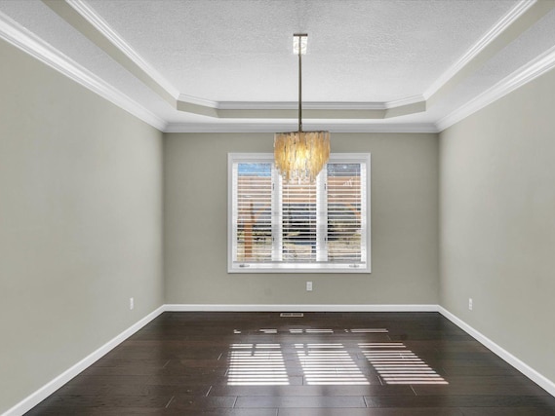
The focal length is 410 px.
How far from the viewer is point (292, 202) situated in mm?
5879

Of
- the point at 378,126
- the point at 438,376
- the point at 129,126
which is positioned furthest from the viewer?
the point at 378,126

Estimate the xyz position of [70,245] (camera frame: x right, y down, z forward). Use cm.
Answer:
(-173, 32, 345)

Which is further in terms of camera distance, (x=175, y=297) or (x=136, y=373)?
(x=175, y=297)

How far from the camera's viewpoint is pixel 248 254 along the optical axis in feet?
19.2

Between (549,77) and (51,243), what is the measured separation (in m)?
4.09

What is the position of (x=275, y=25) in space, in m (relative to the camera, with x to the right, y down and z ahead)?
(-0.01, -1.39, 3.09)

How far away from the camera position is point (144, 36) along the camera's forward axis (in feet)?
10.8

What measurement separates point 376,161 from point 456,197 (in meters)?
1.24

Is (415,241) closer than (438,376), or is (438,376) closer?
(438,376)

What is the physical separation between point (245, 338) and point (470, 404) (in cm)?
238

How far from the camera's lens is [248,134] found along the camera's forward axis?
5.84 metres

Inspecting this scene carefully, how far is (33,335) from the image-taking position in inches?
117

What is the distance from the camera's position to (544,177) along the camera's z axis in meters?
3.19

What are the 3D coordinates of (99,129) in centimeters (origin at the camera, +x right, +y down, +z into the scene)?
(-173, -76, 397)

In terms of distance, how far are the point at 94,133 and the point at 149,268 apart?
204 centimetres

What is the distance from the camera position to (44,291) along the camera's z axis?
3.09m

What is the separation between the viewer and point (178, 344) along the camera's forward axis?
4372mm

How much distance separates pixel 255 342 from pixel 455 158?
3.34 metres

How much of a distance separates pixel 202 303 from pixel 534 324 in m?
4.06

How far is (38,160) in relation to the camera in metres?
3.04

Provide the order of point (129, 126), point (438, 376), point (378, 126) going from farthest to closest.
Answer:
point (378, 126)
point (129, 126)
point (438, 376)

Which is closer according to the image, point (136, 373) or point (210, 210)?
point (136, 373)
